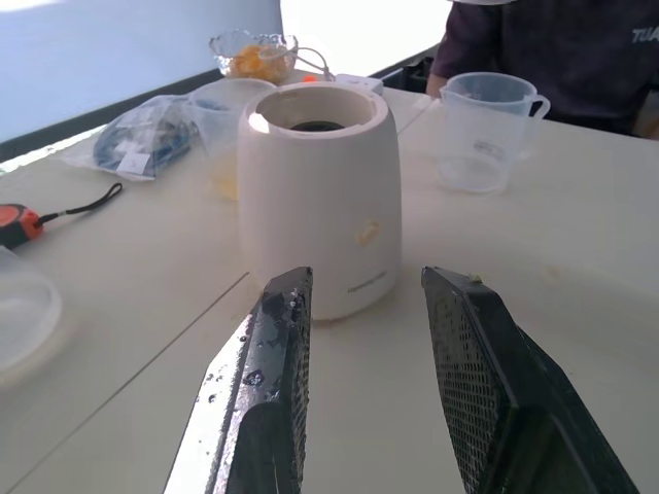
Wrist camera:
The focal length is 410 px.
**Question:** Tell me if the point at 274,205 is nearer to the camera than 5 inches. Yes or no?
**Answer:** No

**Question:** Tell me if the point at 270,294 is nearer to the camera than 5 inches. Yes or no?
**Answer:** Yes

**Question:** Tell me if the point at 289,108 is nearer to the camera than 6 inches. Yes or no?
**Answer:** No

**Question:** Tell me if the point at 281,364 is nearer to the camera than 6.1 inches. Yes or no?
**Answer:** Yes

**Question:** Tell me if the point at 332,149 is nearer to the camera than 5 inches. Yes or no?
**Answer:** No

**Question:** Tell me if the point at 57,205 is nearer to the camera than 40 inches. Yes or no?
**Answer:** Yes

